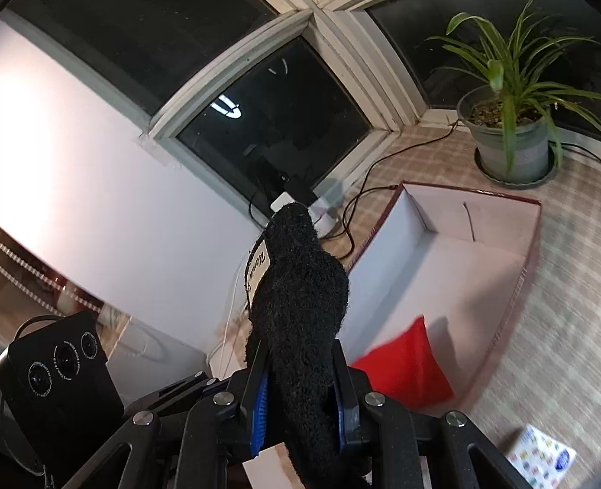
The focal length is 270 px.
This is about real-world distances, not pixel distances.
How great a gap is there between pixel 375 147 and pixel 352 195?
15.5 cm

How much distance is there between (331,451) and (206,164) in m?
0.52

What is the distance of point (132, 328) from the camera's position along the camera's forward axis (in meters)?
0.47

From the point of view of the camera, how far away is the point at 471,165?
0.39m

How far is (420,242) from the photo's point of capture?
37.5 cm

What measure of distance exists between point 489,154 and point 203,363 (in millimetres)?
724

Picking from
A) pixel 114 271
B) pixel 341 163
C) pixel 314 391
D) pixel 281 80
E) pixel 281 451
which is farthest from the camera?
pixel 341 163

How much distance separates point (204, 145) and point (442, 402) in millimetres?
560

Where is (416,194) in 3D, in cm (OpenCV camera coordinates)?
(15.2, -6.9, 32.6)

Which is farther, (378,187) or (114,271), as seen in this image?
(378,187)

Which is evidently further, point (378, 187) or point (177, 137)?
point (378, 187)

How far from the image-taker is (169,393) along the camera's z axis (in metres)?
0.13

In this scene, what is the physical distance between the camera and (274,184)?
1.867 ft

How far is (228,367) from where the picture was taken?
48.1 centimetres

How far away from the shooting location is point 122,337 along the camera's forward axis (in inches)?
18.31

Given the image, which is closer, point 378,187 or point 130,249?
point 130,249

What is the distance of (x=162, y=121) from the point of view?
15.01 inches

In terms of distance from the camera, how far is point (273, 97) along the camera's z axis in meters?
0.50

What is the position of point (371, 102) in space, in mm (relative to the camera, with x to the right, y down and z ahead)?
(166, -343, 558)

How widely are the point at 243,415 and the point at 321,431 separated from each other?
25 millimetres

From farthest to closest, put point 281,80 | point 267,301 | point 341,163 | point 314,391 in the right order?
point 341,163, point 281,80, point 267,301, point 314,391

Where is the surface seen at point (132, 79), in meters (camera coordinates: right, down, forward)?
(-0.314, -0.328, 0.363)

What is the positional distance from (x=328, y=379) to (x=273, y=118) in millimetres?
544
